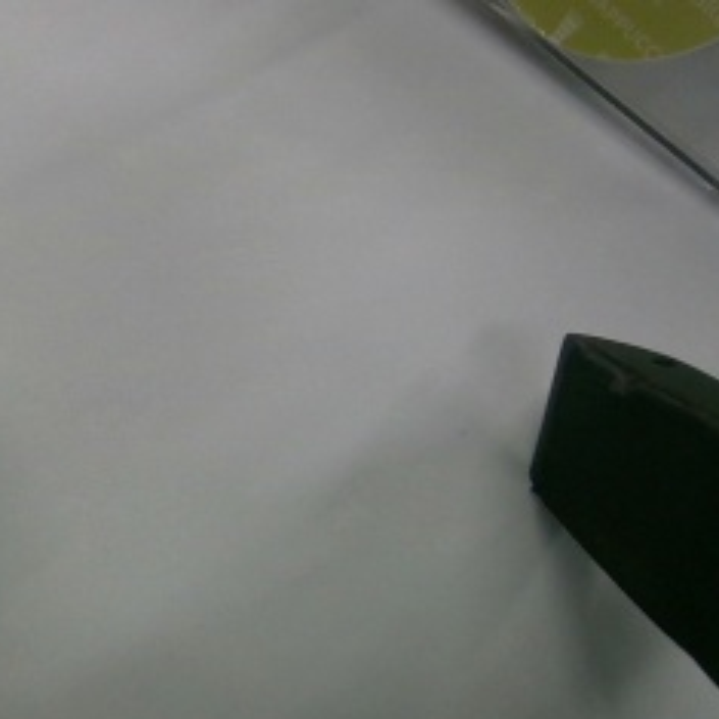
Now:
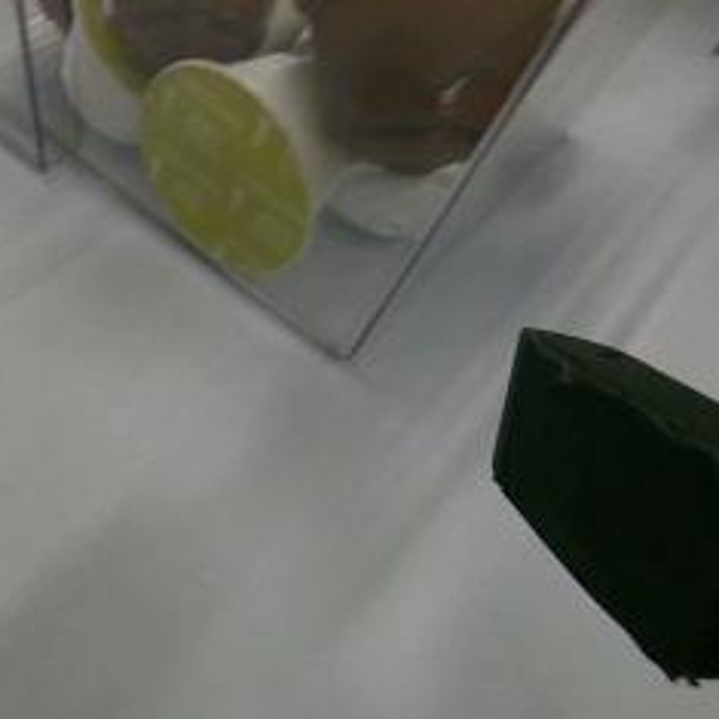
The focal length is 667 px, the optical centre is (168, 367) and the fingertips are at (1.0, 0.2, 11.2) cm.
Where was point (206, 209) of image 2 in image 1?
out of view
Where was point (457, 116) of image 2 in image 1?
out of view
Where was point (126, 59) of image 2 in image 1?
out of view
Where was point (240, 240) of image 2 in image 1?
[620, 5]
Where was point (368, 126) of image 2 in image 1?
out of view
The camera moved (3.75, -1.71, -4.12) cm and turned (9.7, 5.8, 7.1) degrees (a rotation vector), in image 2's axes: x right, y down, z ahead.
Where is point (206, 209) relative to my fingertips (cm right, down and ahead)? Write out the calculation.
Match in image 1: out of view, so can't triangulate
Depth by eye ≈ 16.8 cm
Right of the camera = (x - centre x) × depth / focal length = (206 - 168) × 16.8 / 667 = 1.0 cm
Down from the camera = (y - centre y) × depth / focal length = (209 - 367) × 16.8 / 667 = -4.0 cm
Offset = (right, down, depth) - fingertips = (1.0, -4.0, 16.8) - (1.0, 0.2, 11.2) = (0.0, -4.2, 5.6) cm
Is that point where the fingertips would close? no
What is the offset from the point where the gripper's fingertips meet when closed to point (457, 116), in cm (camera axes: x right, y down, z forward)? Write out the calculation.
Match in image 1: out of view, so can't triangulate
Depth by eye ≈ 12.1 cm
Right of the camera = (x - centre x) × depth / focal length = (457 - 168) × 12.1 / 667 = 5.2 cm
Down from the camera = (y - centre y) × depth / focal length = (116 - 367) × 12.1 / 667 = -4.6 cm
Offset = (right, down, depth) - fingertips = (5.2, -4.6, 12.1) - (1.0, 0.2, 11.2) = (4.2, -4.8, 0.9) cm
Is that point where the fingertips would close? no
